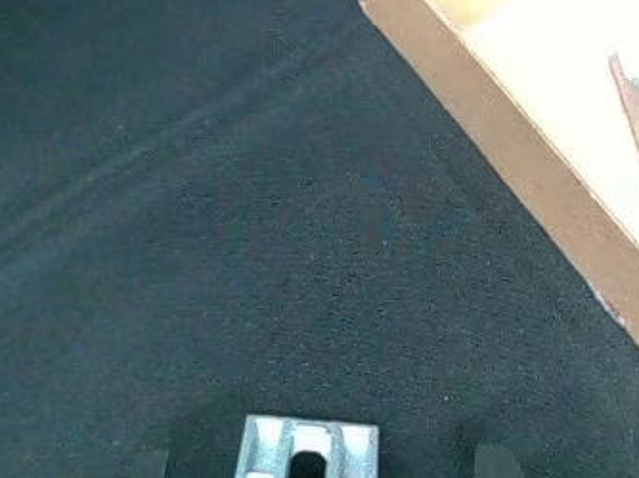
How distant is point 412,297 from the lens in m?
0.212

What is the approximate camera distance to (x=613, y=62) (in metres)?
0.231

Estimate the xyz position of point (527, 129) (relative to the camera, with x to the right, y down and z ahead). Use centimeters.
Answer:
(5.1, -2.7, 19.0)

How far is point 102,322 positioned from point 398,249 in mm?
87

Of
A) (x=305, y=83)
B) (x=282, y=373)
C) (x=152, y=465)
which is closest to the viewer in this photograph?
(x=152, y=465)

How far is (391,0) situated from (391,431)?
119mm

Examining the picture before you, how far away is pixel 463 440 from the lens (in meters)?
0.202

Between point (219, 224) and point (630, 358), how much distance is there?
0.118 meters

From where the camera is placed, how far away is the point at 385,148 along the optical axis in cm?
22.5

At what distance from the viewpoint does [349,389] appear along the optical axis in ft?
0.675

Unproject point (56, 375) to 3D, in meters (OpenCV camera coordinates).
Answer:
(-0.074, 0.038, 0.207)

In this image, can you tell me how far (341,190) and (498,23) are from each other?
74 millimetres

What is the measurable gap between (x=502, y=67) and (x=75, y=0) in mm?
139

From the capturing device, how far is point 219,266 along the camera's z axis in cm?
21.6

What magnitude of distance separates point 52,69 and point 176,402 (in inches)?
4.47

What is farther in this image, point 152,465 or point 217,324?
point 217,324

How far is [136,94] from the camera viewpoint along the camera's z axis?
0.760 ft

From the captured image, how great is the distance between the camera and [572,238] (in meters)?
0.203

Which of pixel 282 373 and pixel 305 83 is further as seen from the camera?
pixel 305 83

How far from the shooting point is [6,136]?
0.228 m

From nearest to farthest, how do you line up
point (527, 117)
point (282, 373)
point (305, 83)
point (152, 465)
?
point (152, 465), point (527, 117), point (282, 373), point (305, 83)

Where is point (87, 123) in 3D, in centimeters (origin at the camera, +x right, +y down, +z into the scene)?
(-7.2, -3.6, 22.9)
